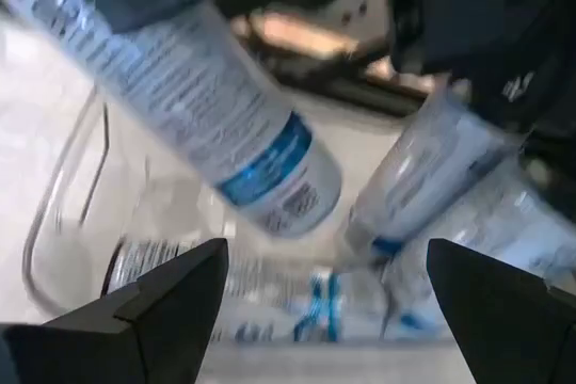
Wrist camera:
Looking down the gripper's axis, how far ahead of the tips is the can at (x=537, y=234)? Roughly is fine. 5 cm
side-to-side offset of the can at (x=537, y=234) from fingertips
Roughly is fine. right by 10 cm
